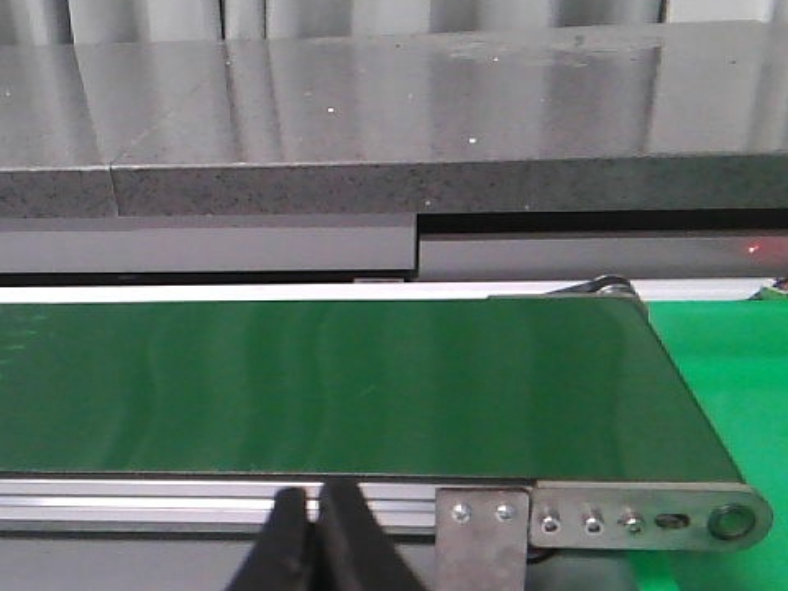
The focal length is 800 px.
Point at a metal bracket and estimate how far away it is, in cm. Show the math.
Location: (481, 522)
Endpoints: (435, 558), (526, 558)
Size in pixels = 526 - 435 = 91 px
Physical size ≈ 3.4 cm
Depth = focal length · physical size / size in pixels = 800 · 3.4 / 91 = 29.9 cm
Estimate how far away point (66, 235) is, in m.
0.632
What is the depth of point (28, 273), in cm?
65.2
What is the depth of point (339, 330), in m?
0.408
